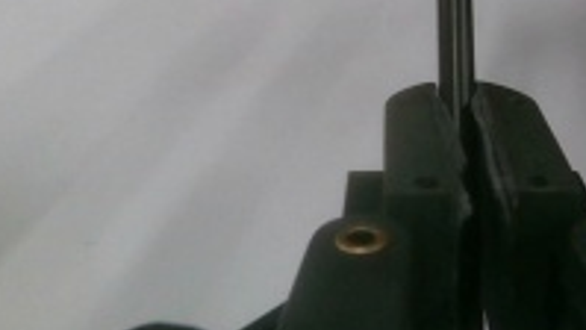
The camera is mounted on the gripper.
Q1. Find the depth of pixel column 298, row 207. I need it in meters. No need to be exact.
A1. approximately 0.24 meters

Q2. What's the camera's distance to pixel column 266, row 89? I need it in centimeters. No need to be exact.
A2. approximately 29 centimeters

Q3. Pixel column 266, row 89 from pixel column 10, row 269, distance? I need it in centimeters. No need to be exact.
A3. approximately 12 centimeters

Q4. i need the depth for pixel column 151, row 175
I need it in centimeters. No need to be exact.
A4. approximately 25 centimeters

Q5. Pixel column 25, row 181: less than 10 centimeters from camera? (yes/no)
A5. no

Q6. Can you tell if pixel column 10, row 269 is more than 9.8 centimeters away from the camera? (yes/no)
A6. yes

